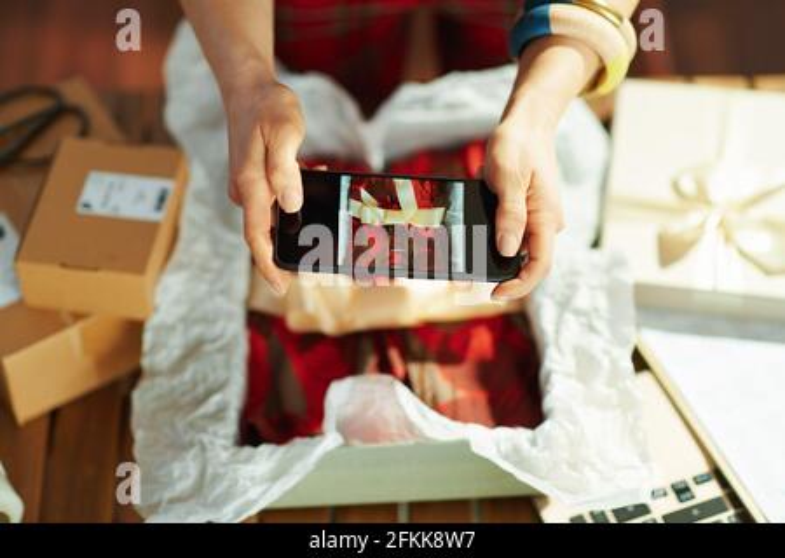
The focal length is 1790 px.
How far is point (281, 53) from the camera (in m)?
1.364
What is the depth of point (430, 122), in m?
1.308
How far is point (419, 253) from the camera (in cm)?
107.1
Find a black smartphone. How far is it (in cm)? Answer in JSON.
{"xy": [393, 229], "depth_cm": 107.3}
